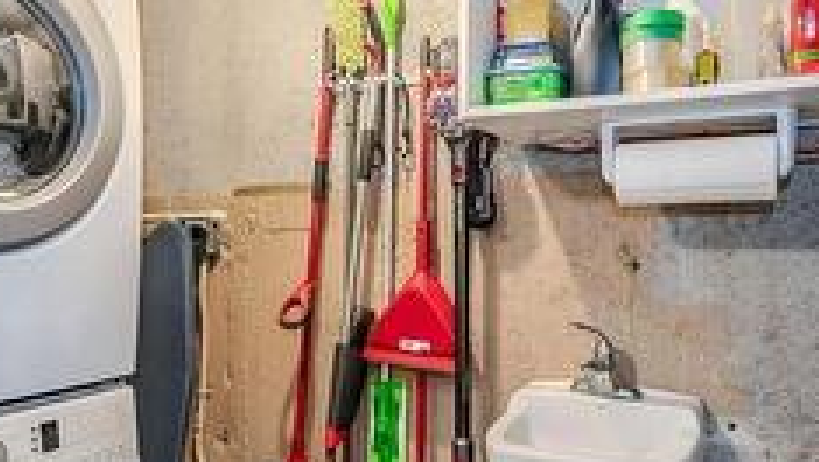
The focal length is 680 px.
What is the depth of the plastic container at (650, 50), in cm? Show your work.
Edges: (655, 7), (655, 92)
Real size ≈ 13.9 cm
Size in pixels = 92 − 7 = 85 px
Distance = focal length × real size ÷ size in pixels = 680 × 13.9 ÷ 85 = 111.2 cm
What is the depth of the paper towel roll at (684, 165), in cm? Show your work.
Edges: (608, 178), (780, 168)
Real size ≈ 28.4 cm
Size in pixels = √((780 − 608)² + (178 − 168)²) = 172 px
Distance = focal length × real size ÷ size in pixels = 680 × 28.4 ÷ 172 = 112.3 cm
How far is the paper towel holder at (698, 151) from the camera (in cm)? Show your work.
Edges: (600, 170), (795, 154)
Real size ≈ 32.9 cm
Size in pixels = √((795 − 600)² + (170 − 154)²) = 196 px
Distance = focal length × real size ÷ size in pixels = 680 × 32.9 ÷ 196 = 114.1 cm
